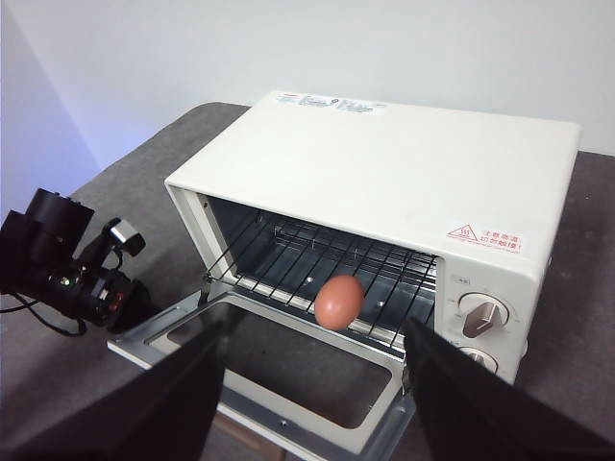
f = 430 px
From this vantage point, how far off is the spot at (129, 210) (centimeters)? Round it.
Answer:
79 cm.
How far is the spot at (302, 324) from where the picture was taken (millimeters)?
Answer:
530 mm.
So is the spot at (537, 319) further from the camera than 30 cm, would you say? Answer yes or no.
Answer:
Yes.
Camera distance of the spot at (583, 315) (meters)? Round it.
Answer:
0.48 m.
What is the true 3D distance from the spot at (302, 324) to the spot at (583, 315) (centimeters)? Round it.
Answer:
32 cm.
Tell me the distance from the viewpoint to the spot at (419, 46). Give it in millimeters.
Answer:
688 mm.
